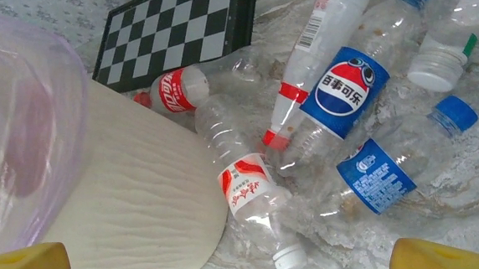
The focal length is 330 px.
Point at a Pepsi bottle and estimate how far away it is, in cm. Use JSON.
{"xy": [343, 86], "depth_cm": 31.3}
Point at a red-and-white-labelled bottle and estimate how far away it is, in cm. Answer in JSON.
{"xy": [247, 188], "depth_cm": 34.0}
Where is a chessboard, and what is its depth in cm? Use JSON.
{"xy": [180, 16], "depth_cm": 53.9}
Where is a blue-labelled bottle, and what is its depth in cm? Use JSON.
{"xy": [376, 175], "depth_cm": 27.2}
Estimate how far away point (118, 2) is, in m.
0.703
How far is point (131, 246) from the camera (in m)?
0.319
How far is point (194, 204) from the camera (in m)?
0.375
